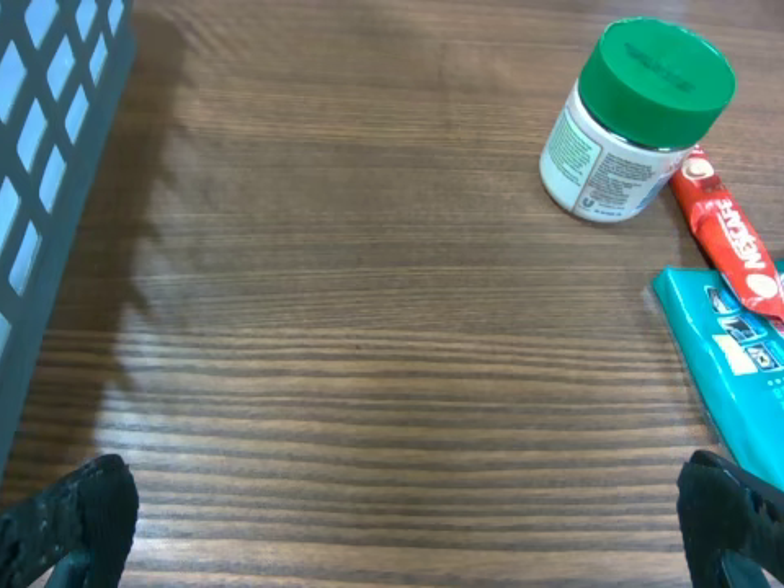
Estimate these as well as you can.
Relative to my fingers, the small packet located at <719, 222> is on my right.
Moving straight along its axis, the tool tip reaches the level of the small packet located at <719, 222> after 20.7 cm.
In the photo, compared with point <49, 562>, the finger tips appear higher.
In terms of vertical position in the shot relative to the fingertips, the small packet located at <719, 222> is further up.
